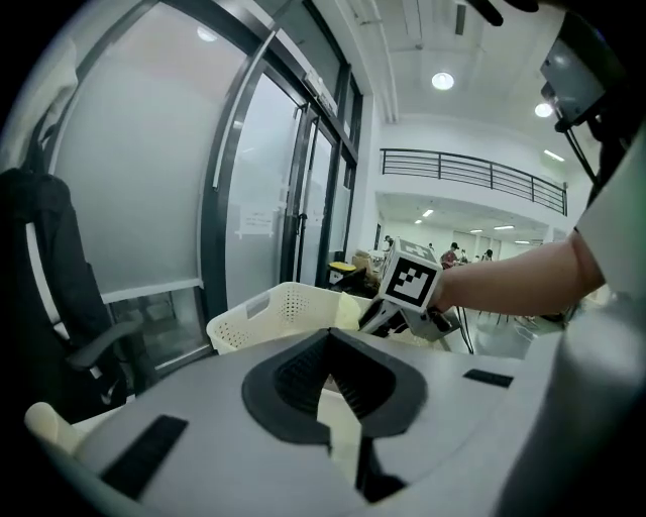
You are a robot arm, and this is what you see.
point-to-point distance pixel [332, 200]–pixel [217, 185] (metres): 1.6
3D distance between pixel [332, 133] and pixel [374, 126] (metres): 1.8
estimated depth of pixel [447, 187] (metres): 3.0
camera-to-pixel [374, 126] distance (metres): 2.8
